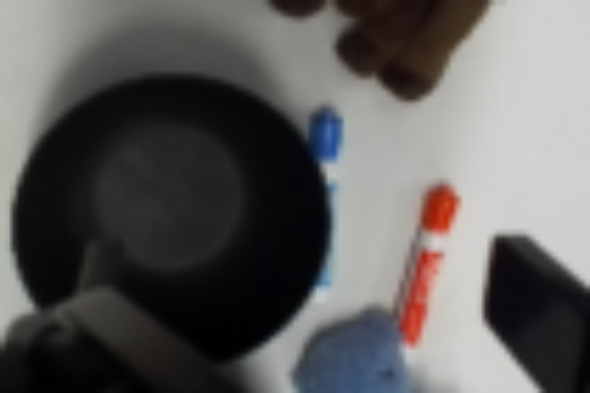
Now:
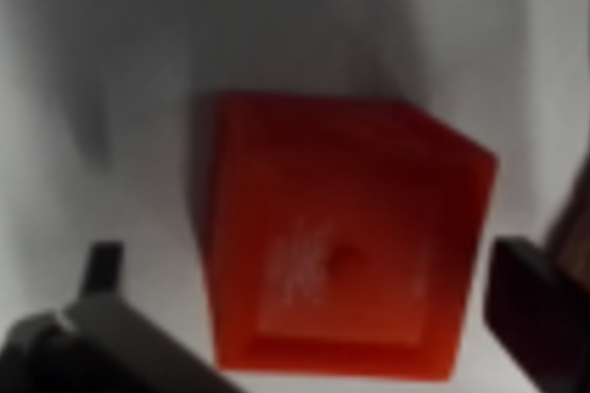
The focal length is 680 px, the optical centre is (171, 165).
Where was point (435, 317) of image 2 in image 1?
out of view
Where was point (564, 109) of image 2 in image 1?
out of view
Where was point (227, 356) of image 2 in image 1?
out of view
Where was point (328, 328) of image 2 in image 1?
out of view
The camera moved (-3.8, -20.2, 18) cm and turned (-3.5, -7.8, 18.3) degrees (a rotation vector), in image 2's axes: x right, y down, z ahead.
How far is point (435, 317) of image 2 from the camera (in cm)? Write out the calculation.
In image 1: out of view, so can't triangulate
Estimated depth ≈ 15.6 cm
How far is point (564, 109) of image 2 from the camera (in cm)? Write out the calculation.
In image 1: out of view, so can't triangulate
Estimated depth ≈ 19.5 cm
